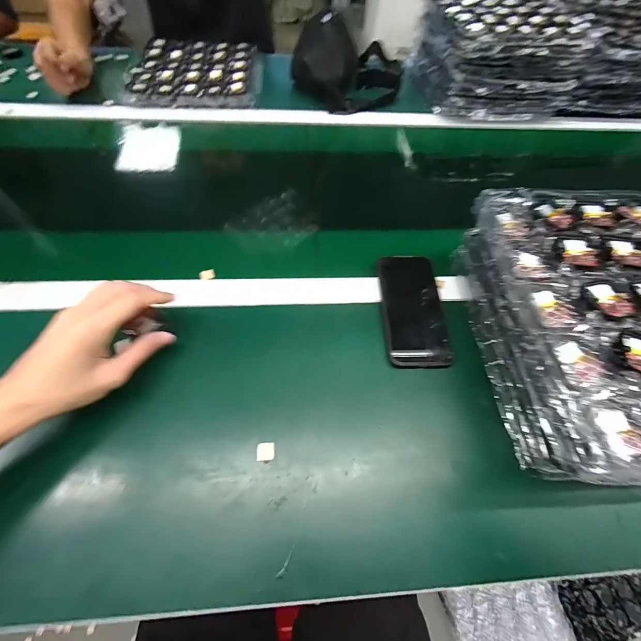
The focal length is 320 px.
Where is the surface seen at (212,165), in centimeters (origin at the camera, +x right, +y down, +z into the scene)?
(-39.1, -56.2, 114.5)

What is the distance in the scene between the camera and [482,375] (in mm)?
372

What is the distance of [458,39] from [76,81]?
72.5cm

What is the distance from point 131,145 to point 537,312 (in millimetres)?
2661

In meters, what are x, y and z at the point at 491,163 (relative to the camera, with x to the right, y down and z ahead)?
(0.420, -0.387, 0.776)

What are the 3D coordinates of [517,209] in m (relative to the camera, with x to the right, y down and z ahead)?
(0.225, -0.127, 0.361)

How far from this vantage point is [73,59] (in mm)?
589

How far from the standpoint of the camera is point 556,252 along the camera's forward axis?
1.073ft

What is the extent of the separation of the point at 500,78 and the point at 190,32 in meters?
0.82

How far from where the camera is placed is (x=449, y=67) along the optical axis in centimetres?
61.7

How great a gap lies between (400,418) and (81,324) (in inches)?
13.64

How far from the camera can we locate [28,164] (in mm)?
877

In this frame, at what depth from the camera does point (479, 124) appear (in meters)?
0.68

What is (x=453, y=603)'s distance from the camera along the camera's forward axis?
0.79 m

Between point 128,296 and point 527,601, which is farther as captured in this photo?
point 527,601

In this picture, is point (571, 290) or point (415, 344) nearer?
point (571, 290)

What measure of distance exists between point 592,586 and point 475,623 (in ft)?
1.17

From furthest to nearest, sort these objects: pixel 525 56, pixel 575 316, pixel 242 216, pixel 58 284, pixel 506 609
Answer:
pixel 242 216
pixel 506 609
pixel 525 56
pixel 58 284
pixel 575 316

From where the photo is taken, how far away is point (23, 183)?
35.04 inches

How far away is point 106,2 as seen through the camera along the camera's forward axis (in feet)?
6.03

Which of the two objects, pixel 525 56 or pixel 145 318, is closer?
pixel 145 318

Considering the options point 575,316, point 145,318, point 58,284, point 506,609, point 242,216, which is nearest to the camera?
point 575,316

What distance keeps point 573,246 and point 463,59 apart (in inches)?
19.43
